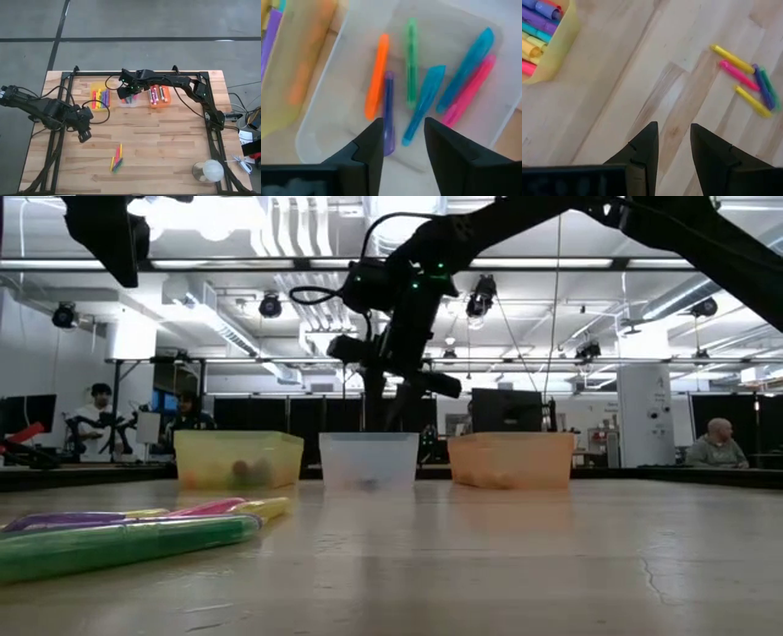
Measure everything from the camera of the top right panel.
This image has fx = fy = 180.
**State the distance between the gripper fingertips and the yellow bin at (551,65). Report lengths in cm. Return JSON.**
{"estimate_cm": 21.3}

